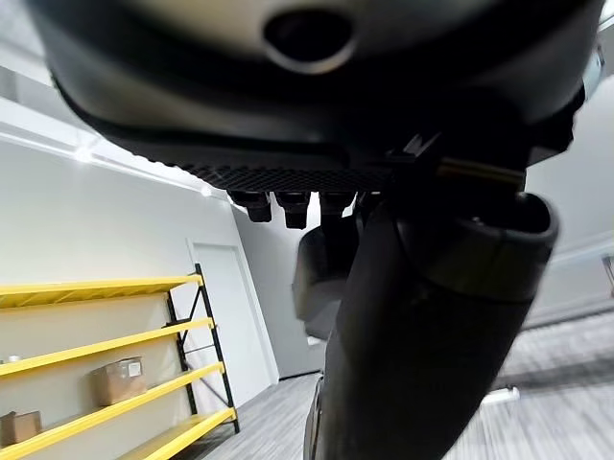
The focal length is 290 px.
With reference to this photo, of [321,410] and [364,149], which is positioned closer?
[364,149]

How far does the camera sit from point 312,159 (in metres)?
0.061

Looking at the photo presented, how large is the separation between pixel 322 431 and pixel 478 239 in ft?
0.244

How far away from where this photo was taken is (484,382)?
0.219 feet

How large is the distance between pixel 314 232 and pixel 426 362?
93mm

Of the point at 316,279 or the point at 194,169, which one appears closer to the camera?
the point at 194,169

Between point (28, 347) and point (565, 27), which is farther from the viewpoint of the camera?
point (28, 347)

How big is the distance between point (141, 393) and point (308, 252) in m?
1.974

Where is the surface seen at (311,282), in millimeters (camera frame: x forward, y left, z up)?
(142, 5, -20)

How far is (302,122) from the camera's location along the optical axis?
5.3 centimetres

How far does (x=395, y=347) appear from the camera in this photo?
0.214 ft

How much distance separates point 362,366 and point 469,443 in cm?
145.2

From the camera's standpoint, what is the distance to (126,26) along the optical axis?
0.040 meters

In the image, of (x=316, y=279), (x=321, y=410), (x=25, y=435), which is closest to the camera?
(x=321, y=410)

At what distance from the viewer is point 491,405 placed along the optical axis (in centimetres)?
136.8

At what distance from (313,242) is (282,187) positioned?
6.7 cm

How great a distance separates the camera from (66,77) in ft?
0.152

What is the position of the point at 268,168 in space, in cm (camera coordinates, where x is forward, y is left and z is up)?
(6.7, 1.2, 1.7)

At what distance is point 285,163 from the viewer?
0.063 metres

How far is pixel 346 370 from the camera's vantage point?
2.88 inches

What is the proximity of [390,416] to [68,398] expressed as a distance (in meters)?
2.047

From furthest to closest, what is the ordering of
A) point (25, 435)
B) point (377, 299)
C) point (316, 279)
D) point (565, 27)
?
point (25, 435), point (316, 279), point (377, 299), point (565, 27)

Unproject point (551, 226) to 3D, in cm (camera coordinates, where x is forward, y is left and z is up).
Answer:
(6.1, -4.8, 0.3)
